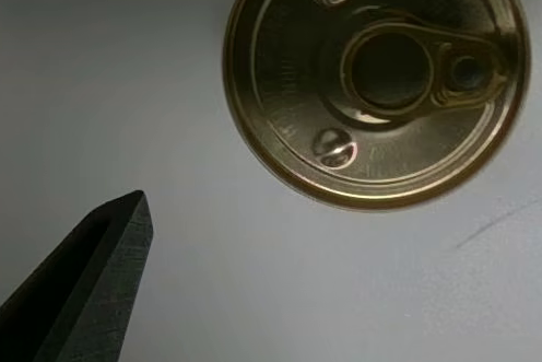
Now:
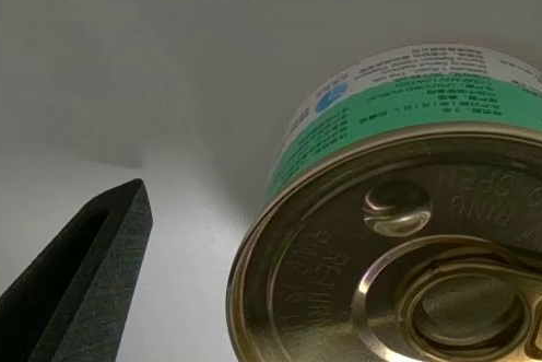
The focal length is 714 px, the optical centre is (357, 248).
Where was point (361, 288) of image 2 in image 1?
[314, 55]
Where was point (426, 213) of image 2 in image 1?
out of view
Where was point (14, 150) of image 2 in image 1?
[73, 20]
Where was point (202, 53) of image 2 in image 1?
out of view
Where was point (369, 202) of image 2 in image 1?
out of view
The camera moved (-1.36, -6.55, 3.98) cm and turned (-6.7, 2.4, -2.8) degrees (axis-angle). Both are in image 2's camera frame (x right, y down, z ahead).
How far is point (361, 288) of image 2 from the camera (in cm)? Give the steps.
Same point in image 1: (314, 55)
Lens distortion: small
Without the rotation = (314, 55) rotated by (6.7, -2.4, 2.8) degrees = (294, -41)
Disparity in y = -41 - 288 = -329 px
Pixels from centre = -41 - 248 = -289 px
Depth = (focal length * move down - pixels from centre * move ahead) / disparity = (714 * (-6.55) - (-289) * 3.98) / (-329) = (-4676.7 - (-1150.22)) / (-329) = -3526.48 / (-329) = 10.7 cm
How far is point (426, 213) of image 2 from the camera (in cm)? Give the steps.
Same point in image 1: out of view, so can't triangulate
Depth by eye: about 9.9 cm
